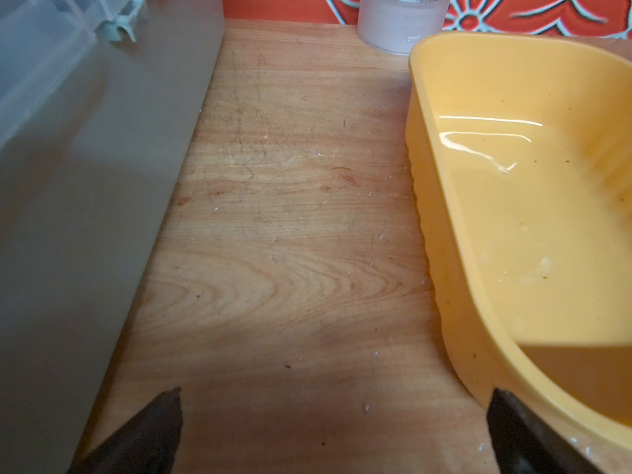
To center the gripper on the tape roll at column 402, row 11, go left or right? The tape roll at column 402, row 11? right.
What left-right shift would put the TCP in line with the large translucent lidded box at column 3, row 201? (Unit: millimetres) Roughly 89 millimetres to the left.
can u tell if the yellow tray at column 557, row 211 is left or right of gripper Going by the photo, right.
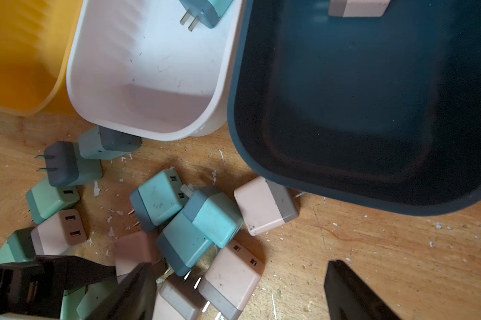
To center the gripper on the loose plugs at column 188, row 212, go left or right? The loose plugs at column 188, row 212? left.
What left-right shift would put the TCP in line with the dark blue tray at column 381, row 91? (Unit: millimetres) Roughly 120 millimetres to the right.
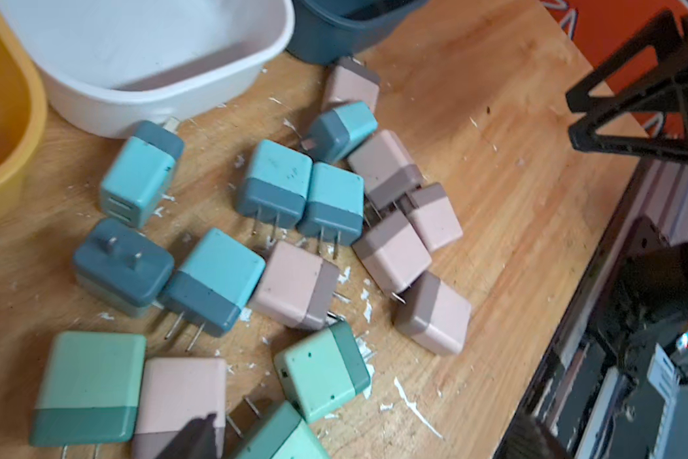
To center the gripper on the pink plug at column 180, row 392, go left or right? The pink plug at column 180, row 392? left.
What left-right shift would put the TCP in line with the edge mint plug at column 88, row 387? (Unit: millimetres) Roughly 124 millimetres to the left.
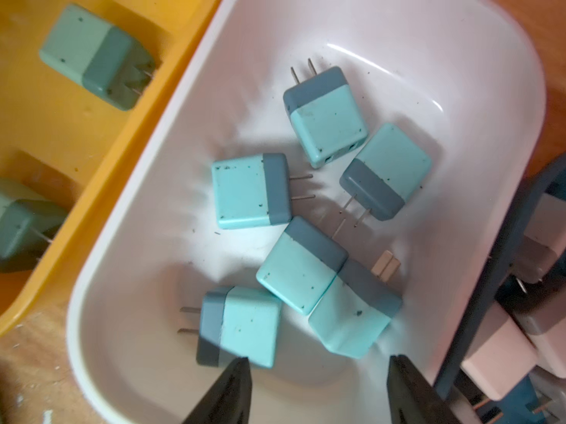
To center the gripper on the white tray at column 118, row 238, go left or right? The white tray at column 118, row 238? left.
